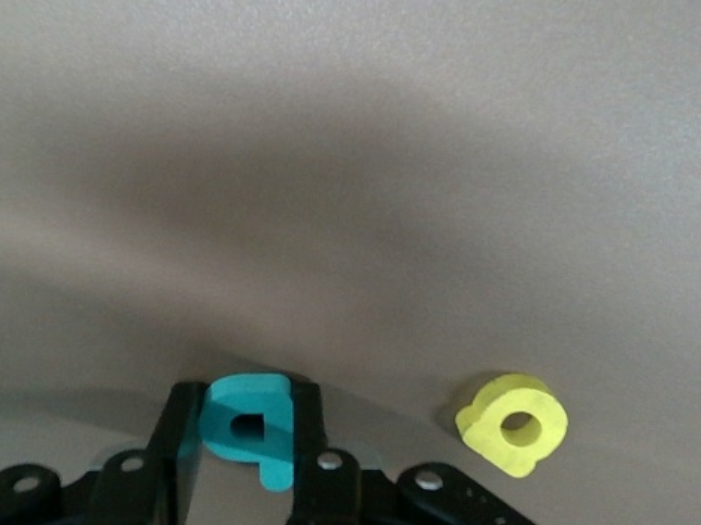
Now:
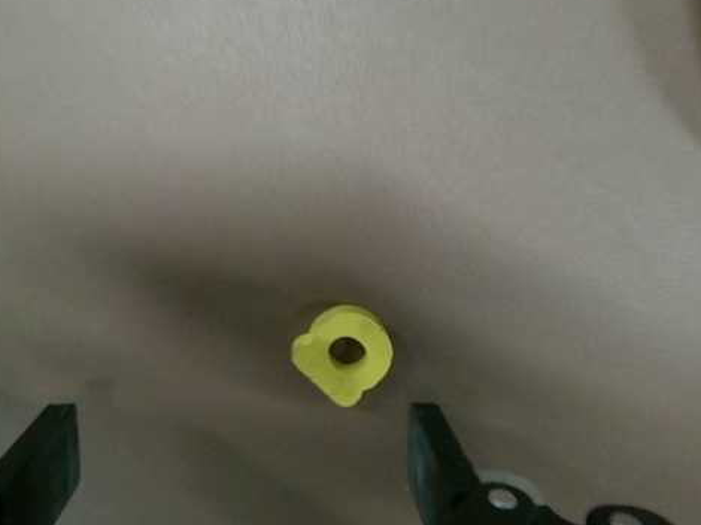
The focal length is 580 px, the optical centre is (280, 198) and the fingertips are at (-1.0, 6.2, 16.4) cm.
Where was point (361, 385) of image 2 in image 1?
[535, 456]
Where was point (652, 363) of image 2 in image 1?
out of view
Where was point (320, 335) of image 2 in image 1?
[490, 412]
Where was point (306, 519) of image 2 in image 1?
out of view
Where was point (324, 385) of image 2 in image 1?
[496, 460]
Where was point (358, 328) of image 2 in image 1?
[531, 402]
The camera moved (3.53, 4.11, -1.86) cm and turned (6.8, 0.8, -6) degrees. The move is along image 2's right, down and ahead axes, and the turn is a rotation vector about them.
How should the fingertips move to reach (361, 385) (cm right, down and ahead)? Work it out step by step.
Match in image 1: (535, 456)
Lens distortion: small
Without the rotation = (535, 456) rotated by (-6.8, -0.8, 6) degrees = (508, 569)
Parallax in y = 569 - 385 = 184 px
Pixels from centre = 569 - 198 = 371 px
Depth = (focal length * move down - pixels from centre * move ahead) / parallax = (580 * 4.11 - 371 * (-1.86)) / 184 = (2383.8 - (-690.06)) / 184 = 3073.86 / 184 = 16.7 cm
Right of the camera = (x - centre x) * depth / focal length = (361 - 280) * 16.7 / 580 = 2.3 cm
Down from the camera = (y - centre y) * depth / focal length = (385 - 198) * 16.7 / 580 = 5.4 cm
From the fingertips = (right, down, depth) - fingertips = (2.3, 5.4, 16.7) - (-1.0, 6.2, 16.4) = (3.3, -0.8, 0.3) cm
Between the fingers? maybe
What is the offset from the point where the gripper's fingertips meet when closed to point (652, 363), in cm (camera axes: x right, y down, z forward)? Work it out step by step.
Match in image 1: out of view, so can't triangulate
Depth ~ 17.2 cm
Right of the camera ~ 11.2 cm
Down from the camera ~ 4.9 cm
From the fingertips = (right, down, depth) - fingertips = (11.2, 4.9, 17.2) - (-1.0, 6.2, 16.4) = (12.2, -1.3, 0.8) cm
Between the fingers? no
